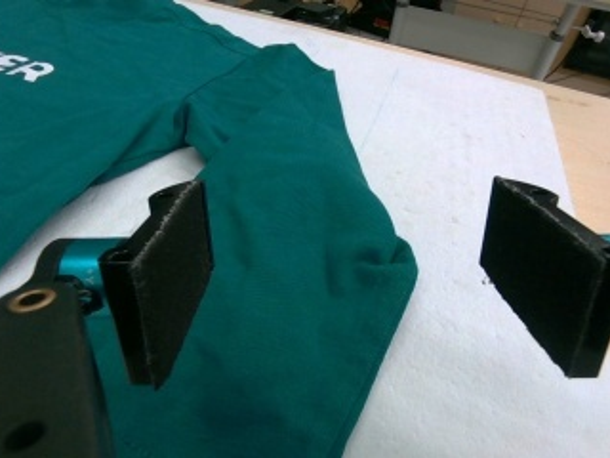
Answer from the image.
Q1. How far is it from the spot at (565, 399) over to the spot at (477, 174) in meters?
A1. 0.136 metres.

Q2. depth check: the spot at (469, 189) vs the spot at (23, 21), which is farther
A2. The spot at (23, 21).

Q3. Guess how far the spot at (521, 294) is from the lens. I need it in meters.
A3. 0.095 metres.

